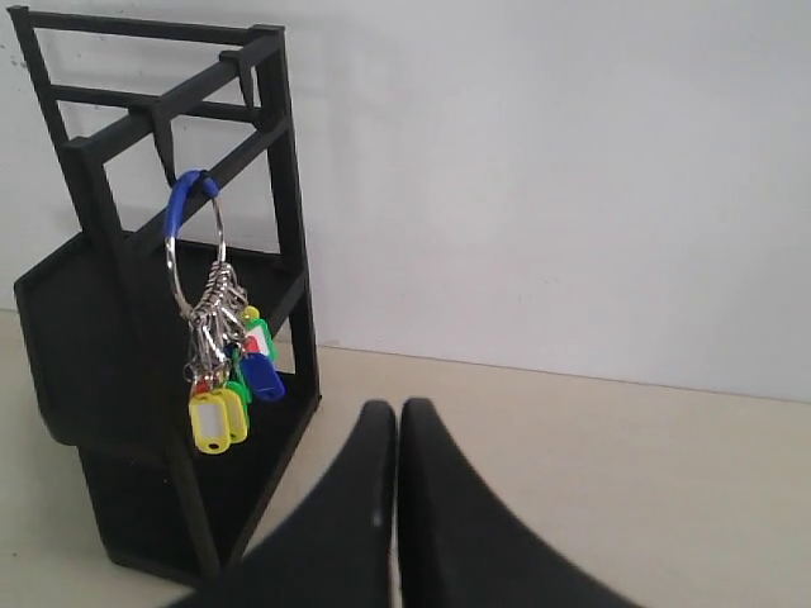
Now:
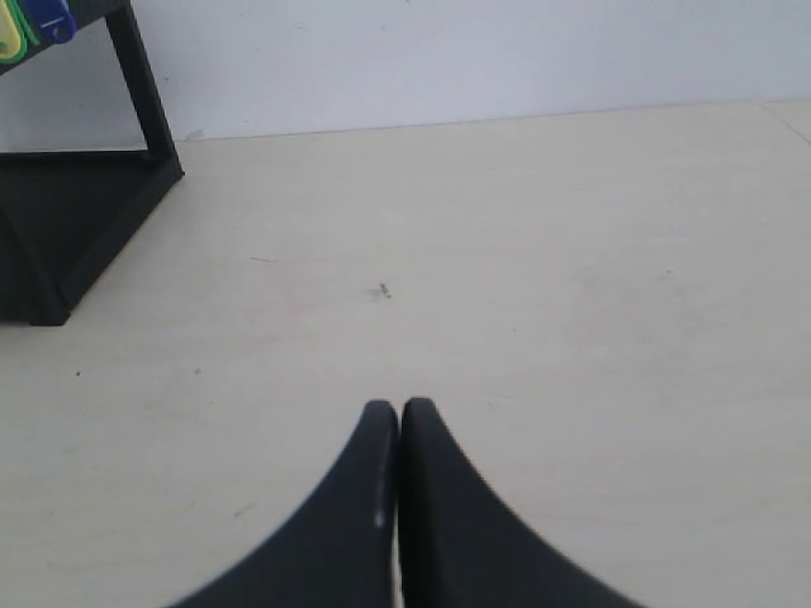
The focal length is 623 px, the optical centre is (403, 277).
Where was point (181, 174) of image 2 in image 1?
[319, 398]
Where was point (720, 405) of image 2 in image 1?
out of view
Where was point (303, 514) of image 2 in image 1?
on the gripper
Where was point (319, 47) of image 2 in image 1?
[459, 298]
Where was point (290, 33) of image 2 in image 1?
[435, 285]
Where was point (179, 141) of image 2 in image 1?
[318, 343]
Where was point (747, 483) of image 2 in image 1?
out of view
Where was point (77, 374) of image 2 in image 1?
out of view
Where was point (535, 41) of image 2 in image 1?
[661, 326]
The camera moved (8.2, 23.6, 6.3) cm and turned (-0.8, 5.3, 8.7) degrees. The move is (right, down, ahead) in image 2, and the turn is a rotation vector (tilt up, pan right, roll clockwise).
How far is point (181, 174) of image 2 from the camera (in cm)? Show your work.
In image 1: (319, 398)
Lens distortion: small
With the camera's turn undone = (319, 398) rotated by (0.8, -5.3, -8.7) degrees = (279, 407)
Shift in y = 407 - 174 = 233 px
Pixels from centre = 407 - 277 = 130 px
Depth = (focal length * move down - pixels from centre * move ahead) / shift = (623 * 23.6 - 130 * 6.3) / 233 = (14702.8 - 819) / 233 = 13883.8 / 233 = 59.6 cm
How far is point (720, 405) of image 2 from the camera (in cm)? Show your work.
In image 1: out of view, so can't triangulate
Depth ~ 33.1 cm
